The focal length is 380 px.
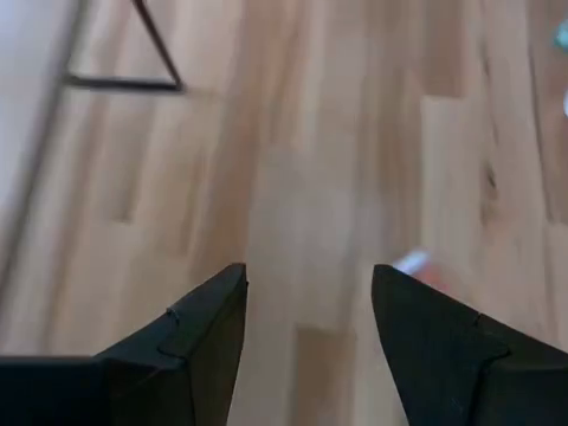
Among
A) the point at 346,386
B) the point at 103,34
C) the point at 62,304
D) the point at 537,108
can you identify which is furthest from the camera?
the point at 103,34

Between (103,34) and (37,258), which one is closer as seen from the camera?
(37,258)

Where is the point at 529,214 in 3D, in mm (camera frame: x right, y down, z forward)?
(184, 1, 286)

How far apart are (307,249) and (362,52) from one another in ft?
0.582

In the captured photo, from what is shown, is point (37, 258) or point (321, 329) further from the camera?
point (37, 258)

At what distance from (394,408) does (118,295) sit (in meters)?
0.212

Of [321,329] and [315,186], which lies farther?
[315,186]

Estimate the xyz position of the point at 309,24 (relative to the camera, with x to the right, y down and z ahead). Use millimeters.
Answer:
(23, -167, 340)

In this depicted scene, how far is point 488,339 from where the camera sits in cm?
6.5

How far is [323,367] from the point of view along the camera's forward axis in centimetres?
26.5

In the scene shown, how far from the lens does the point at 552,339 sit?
0.860 ft

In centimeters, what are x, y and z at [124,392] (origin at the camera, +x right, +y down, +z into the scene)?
(-1.5, 1.7, 3.6)

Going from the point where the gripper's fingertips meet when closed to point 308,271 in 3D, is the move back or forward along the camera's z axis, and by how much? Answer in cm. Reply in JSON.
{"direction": "forward", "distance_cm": 17.3}

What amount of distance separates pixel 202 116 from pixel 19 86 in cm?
17.2

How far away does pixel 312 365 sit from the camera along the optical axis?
0.266m

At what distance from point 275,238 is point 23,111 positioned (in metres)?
0.249

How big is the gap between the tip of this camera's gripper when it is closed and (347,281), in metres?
0.176

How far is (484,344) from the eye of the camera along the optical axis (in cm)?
6.3

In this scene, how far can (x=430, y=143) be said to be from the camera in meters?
0.304

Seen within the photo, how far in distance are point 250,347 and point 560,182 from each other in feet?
0.864

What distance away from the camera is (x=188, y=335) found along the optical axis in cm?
6.4

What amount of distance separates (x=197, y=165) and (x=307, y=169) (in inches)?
3.49

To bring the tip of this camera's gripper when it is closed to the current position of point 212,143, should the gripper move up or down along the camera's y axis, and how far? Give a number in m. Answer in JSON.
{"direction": "up", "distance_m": 0.077}

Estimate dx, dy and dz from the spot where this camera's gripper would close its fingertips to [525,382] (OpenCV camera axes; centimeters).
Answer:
(2.3, 0.3, -5.8)

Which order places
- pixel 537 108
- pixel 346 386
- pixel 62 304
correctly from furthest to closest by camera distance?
pixel 537 108
pixel 62 304
pixel 346 386

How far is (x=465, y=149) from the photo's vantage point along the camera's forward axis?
30.1 centimetres

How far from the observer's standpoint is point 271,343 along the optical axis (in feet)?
0.889
